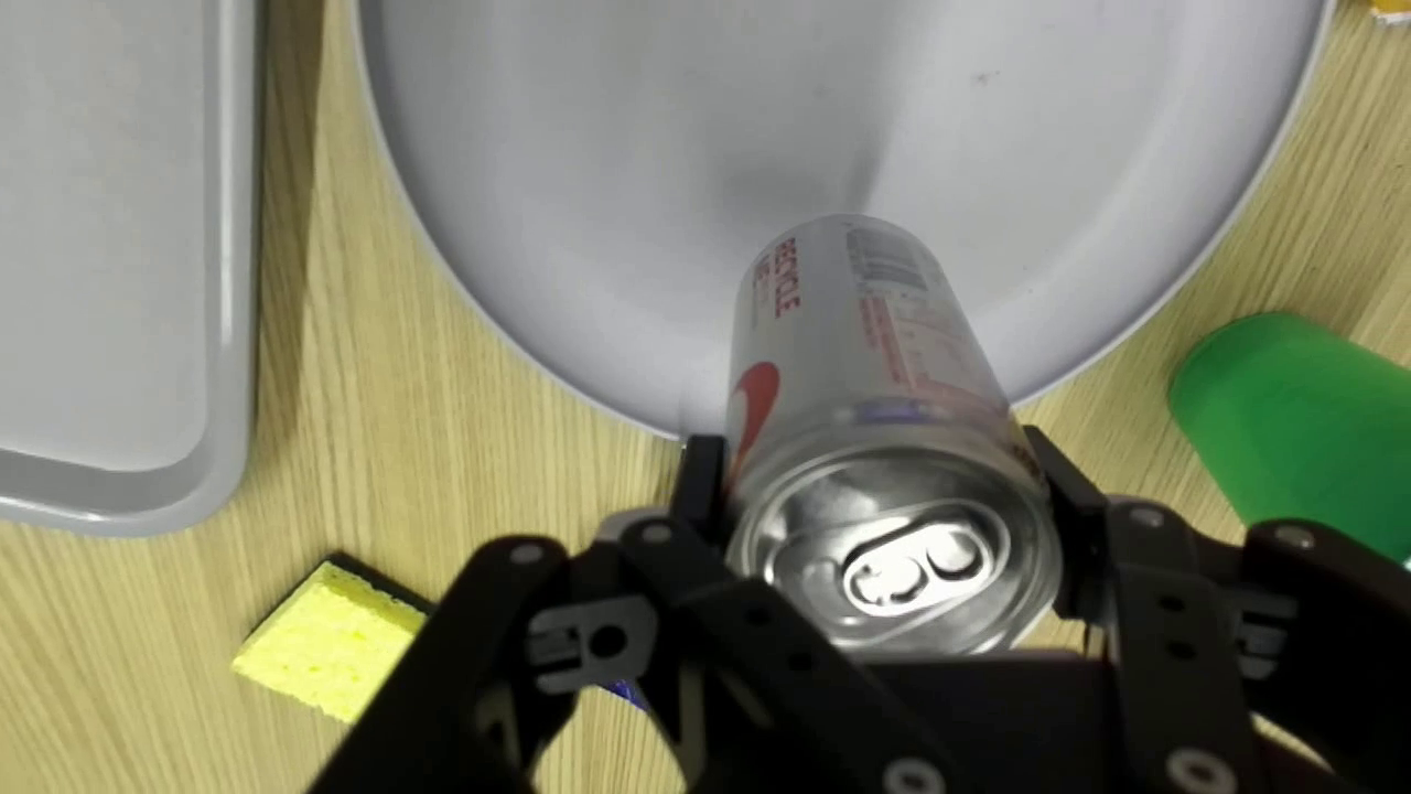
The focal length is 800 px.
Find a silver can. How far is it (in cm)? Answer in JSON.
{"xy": [889, 494], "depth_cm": 13.0}
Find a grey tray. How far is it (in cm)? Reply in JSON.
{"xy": [129, 86], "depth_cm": 23.1}
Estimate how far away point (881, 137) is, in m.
0.246
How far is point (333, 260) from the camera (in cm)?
26.5
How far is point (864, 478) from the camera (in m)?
0.129
